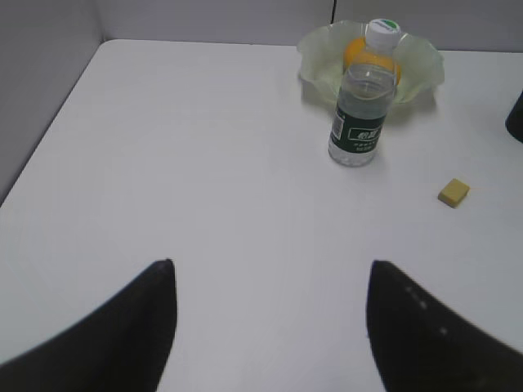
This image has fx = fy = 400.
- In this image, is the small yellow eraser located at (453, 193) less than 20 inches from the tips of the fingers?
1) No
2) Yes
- 2
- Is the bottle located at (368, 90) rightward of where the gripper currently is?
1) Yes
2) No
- 1
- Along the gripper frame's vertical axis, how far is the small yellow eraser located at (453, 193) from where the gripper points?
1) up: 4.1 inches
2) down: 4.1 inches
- 2
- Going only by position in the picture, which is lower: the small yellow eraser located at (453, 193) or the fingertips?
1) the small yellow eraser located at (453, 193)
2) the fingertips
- 2
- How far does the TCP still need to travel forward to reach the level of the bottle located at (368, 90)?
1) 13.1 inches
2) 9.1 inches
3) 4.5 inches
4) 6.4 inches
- 1
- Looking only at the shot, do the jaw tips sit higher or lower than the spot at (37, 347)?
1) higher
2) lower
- 1
